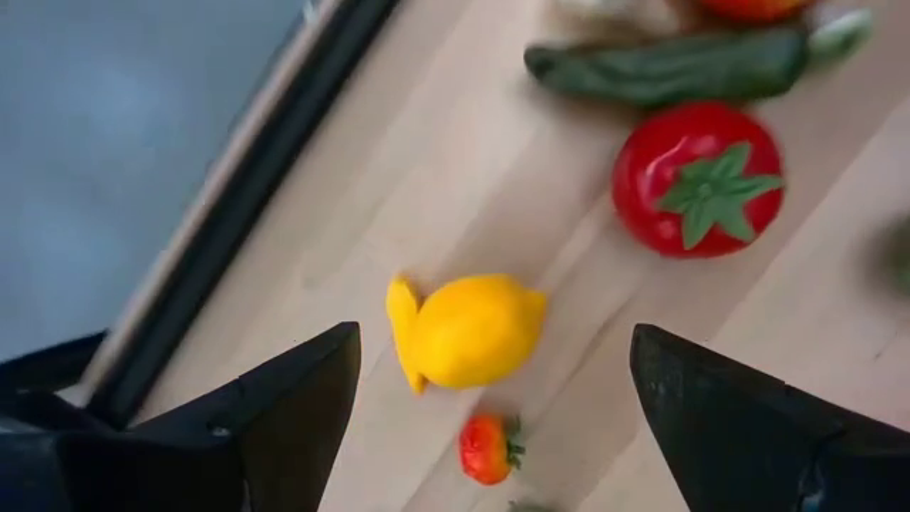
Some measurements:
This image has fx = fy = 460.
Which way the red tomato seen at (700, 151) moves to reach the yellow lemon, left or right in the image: left.
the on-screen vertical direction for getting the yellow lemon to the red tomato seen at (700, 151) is up
